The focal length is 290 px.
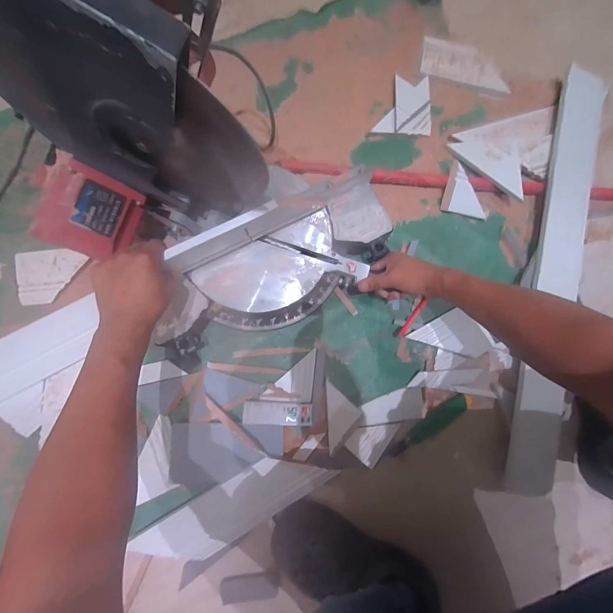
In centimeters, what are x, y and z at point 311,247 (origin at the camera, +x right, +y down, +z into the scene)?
(0.8, -10.3, 51.0)

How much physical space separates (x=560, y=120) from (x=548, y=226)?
0.23 metres

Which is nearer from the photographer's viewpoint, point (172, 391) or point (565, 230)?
point (172, 391)

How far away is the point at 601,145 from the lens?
2.237 ft

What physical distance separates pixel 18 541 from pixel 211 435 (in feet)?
1.06

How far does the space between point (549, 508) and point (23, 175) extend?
3.895 ft

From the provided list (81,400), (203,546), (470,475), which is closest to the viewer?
(81,400)

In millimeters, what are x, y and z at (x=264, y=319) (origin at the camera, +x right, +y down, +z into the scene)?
(-73, 22, 520)

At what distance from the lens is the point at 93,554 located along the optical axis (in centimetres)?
23.2

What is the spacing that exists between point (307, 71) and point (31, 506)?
79.7 centimetres

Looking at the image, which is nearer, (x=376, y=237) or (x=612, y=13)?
(x=376, y=237)

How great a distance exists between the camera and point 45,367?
526 millimetres

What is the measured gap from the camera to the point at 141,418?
21.14 inches

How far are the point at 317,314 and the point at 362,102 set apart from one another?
468 millimetres

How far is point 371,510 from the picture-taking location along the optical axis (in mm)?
563

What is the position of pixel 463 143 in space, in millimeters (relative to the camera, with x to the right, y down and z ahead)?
(327, -338, 613)

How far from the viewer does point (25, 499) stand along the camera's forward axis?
0.773 ft

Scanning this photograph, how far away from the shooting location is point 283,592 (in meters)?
0.51

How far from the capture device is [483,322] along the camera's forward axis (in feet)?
1.34

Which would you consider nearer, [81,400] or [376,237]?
[81,400]

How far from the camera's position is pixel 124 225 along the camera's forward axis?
1.372ft

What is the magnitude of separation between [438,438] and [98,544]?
54.4 centimetres

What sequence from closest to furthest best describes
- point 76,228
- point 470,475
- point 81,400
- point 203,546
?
1. point 81,400
2. point 76,228
3. point 203,546
4. point 470,475
